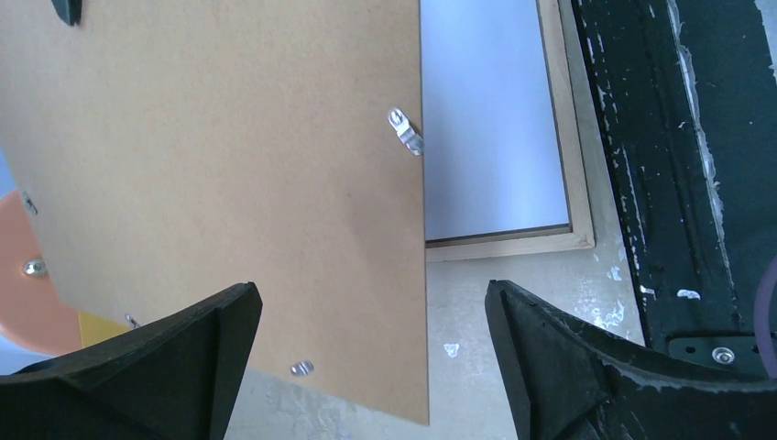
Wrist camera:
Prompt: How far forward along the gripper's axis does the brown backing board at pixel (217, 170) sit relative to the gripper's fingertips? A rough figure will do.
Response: Approximately 10 cm.

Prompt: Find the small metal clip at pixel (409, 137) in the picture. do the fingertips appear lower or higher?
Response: Lower.

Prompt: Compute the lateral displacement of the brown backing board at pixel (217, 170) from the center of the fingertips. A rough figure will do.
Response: Left by 10 cm.

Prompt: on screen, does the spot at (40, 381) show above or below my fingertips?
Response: Below.

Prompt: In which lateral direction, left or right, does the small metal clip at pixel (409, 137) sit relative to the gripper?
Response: Right.

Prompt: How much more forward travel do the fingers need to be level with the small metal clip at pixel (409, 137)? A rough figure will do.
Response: Approximately 6 cm.

